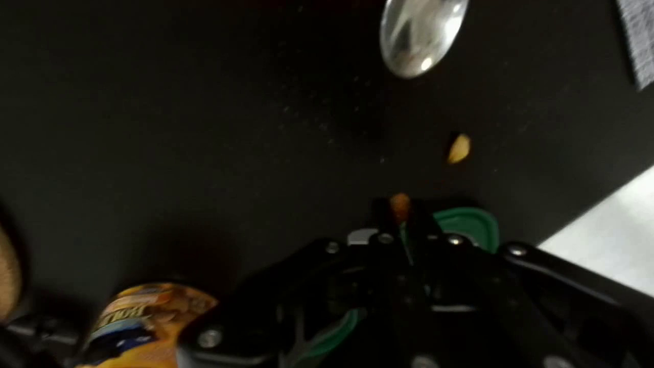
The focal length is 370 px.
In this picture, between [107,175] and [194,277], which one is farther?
[194,277]

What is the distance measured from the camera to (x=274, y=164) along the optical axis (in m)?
0.197

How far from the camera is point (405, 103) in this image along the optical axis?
18.5cm

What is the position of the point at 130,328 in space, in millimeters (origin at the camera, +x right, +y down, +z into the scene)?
(-109, 78, 206)

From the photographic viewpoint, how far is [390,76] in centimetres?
17.7

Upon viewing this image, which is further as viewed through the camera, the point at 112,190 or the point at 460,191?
the point at 460,191

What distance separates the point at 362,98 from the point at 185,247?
0.136m

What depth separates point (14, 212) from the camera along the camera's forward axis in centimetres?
19.9

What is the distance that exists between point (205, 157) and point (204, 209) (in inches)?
1.35

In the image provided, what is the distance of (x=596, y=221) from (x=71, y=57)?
0.295 metres

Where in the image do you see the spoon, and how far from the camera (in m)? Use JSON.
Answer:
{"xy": [421, 36], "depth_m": 0.147}

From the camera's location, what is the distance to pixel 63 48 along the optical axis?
0.156 metres

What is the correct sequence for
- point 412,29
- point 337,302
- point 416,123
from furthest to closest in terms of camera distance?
point 416,123, point 412,29, point 337,302

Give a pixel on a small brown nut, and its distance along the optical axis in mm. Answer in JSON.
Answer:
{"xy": [400, 206], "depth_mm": 167}

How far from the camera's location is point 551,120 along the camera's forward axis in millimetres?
198

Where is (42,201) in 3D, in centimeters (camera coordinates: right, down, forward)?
(-15.0, 0.8, 19.7)

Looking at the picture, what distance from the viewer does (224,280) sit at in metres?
0.244

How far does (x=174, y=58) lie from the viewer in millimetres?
163

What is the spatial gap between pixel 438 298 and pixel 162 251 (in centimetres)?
16.7
